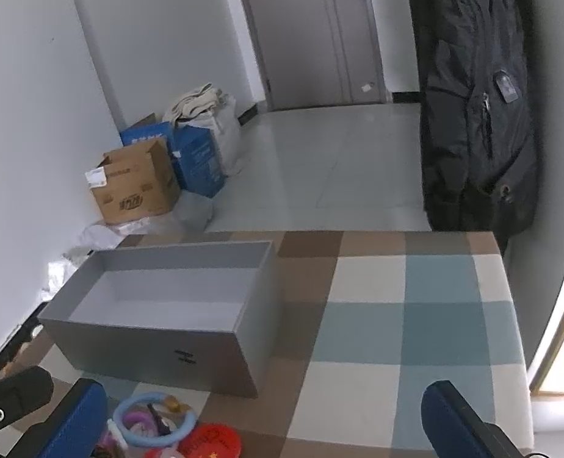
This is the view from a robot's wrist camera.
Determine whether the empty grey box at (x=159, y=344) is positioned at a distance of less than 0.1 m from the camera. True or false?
false
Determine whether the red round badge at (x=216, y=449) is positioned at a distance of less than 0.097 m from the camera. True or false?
false
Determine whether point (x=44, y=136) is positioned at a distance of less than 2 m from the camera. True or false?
true
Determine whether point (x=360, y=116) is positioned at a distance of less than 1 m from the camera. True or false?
false
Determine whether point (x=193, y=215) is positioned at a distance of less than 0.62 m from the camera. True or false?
false
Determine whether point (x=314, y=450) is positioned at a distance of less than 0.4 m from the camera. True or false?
true
